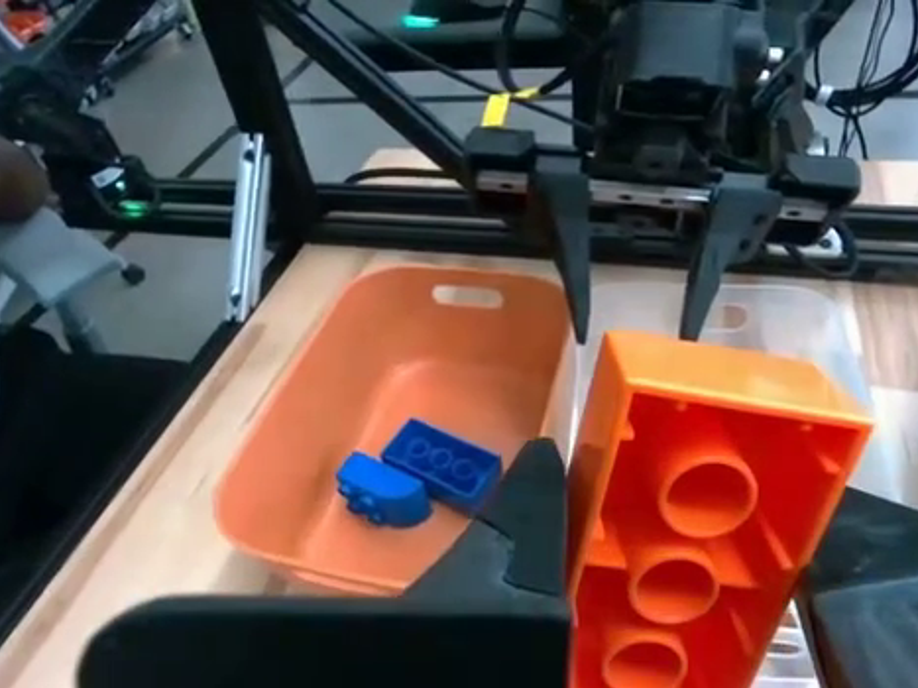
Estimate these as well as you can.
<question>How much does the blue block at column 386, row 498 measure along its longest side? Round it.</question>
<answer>I'd put the blue block at column 386, row 498 at 6 centimetres.</answer>
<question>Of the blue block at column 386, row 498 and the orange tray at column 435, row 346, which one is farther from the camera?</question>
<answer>I'd go with the orange tray.</answer>
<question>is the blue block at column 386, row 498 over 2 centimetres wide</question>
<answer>Yep</answer>
